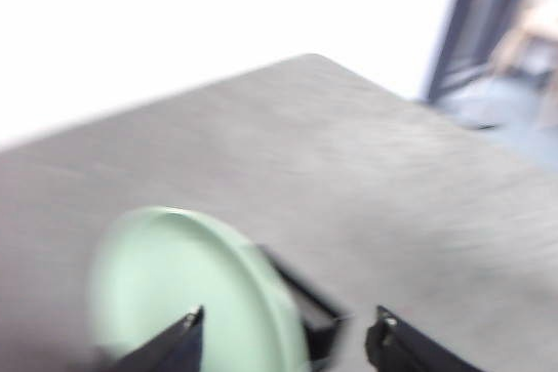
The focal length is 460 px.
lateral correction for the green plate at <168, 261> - Left.
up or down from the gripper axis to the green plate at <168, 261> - Down.
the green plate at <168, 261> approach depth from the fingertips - 8.8 inches.
